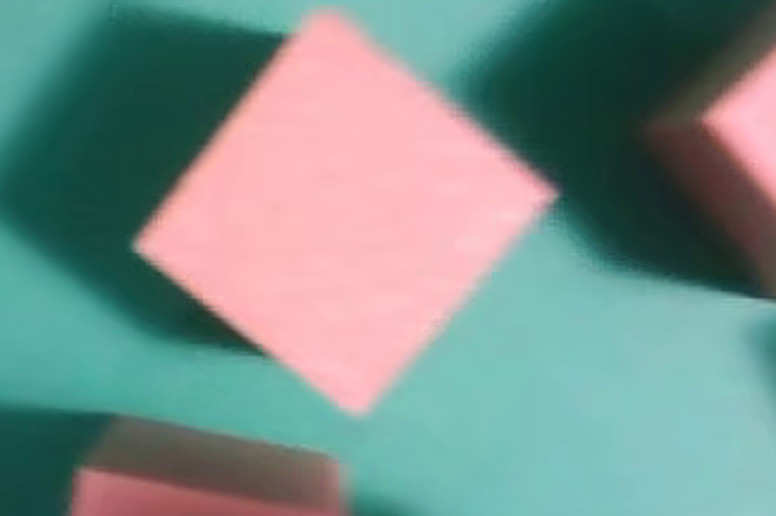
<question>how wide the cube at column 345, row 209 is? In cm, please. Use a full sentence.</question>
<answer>The cube at column 345, row 209 is roughly 3 cm across.</answer>
